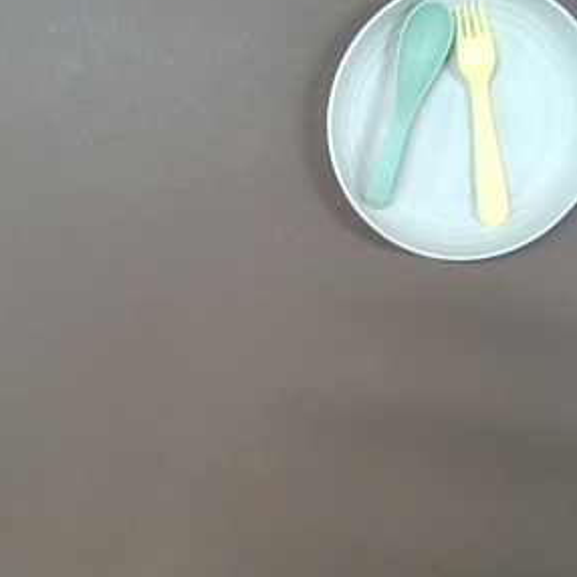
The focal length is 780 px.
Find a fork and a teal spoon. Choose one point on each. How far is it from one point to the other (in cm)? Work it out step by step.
Fork: at (477, 45), depth ~ 55.8 cm
Teal spoon: at (426, 31), depth ~ 55.4 cm
Difference across the image ~ 3.8 cm
Depth difference = 55.8 - 55.4 = 0.4 cm
Straight-line distance = sqrt(difference across the image**2 + depth difference**2) = sqrt(3.8**2 + 0.4**2) = 3.8 cm
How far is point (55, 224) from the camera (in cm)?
61.7
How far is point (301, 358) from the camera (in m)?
0.631
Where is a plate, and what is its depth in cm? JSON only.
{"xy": [547, 81], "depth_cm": 57.2}
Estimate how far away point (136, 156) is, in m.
0.603
